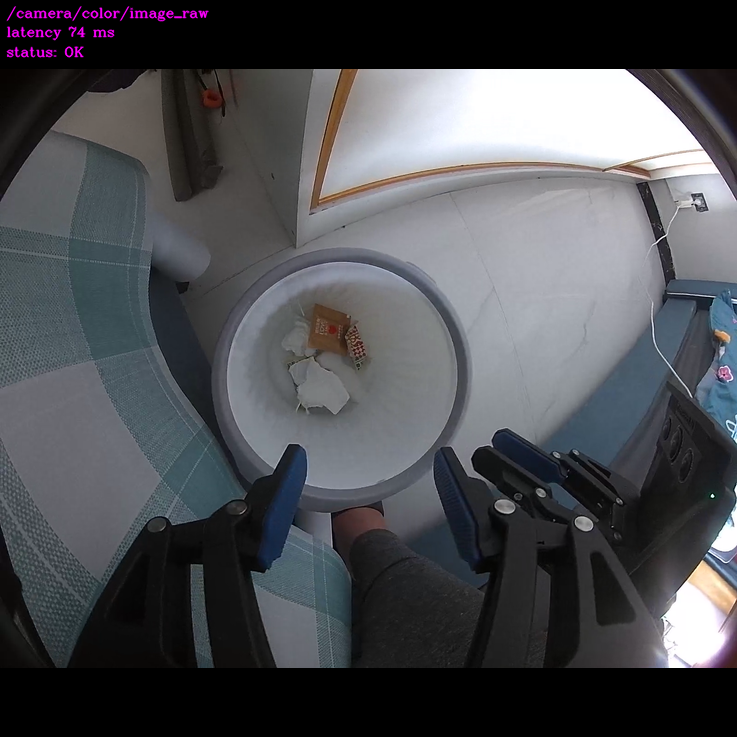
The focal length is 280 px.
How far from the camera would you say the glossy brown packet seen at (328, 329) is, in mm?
It's about 378 mm away.
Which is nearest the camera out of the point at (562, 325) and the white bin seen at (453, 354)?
It looks like the white bin seen at (453, 354) is nearer.
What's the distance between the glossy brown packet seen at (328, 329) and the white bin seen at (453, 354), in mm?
Around 205 mm, point to point.
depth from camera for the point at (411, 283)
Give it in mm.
The camera is 206 mm from the point at (411, 283).
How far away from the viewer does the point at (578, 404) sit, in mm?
592 mm, roughly.
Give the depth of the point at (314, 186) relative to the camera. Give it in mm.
207 mm.
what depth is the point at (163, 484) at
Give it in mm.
Its depth is about 110 mm.
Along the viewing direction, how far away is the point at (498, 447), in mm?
Its depth is about 176 mm.
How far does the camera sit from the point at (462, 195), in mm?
Roughly 416 mm from the viewpoint.
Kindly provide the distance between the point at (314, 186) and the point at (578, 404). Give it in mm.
I get 748 mm.
